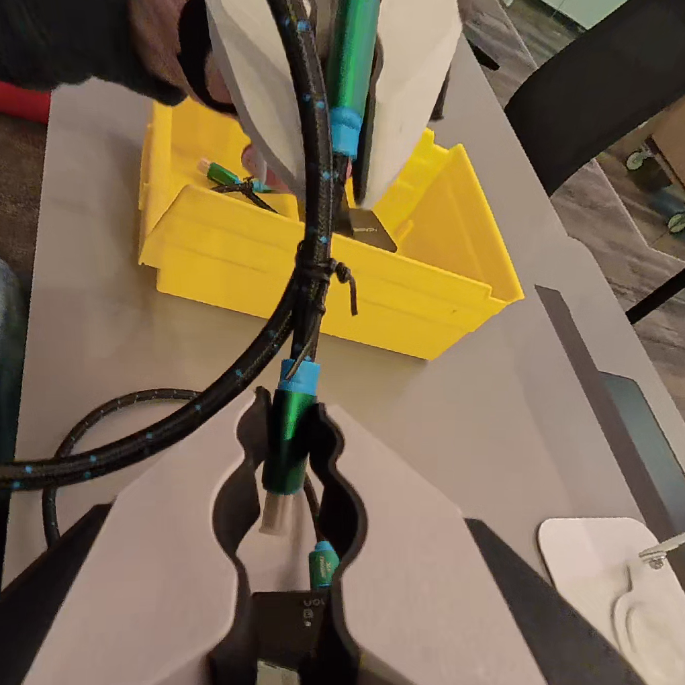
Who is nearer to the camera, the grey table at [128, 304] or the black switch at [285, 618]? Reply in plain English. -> The black switch is nearer.
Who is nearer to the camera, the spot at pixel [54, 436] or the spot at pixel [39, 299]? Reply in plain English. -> The spot at pixel [54, 436] is nearer.
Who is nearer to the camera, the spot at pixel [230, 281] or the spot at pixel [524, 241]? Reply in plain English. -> The spot at pixel [230, 281] is nearer.
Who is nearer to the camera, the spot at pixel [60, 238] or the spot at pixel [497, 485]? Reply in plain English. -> The spot at pixel [60, 238] is nearer.
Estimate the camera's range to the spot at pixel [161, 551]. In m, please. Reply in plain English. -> It's 0.078 meters away.
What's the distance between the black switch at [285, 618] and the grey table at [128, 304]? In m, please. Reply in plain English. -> I'd say 0.255 meters.
